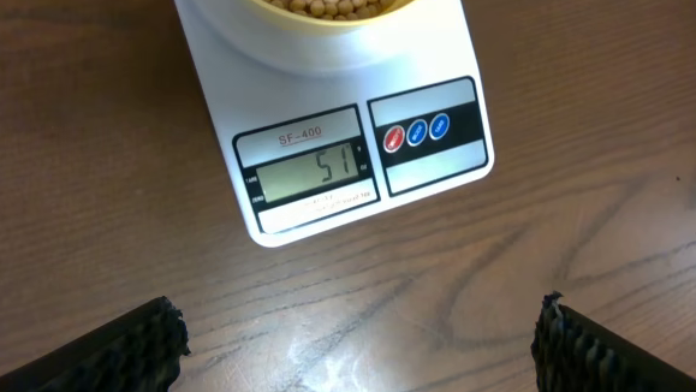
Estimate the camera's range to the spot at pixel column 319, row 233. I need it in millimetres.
229 mm.

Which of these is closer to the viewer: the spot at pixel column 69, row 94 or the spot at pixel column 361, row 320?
The spot at pixel column 69, row 94.

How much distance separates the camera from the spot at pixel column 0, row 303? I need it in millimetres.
195 mm.

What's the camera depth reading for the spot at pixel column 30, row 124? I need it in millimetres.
195 mm.

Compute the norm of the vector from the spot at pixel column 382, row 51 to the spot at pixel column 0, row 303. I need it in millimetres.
226 mm.

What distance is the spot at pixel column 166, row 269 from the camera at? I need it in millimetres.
211 mm.

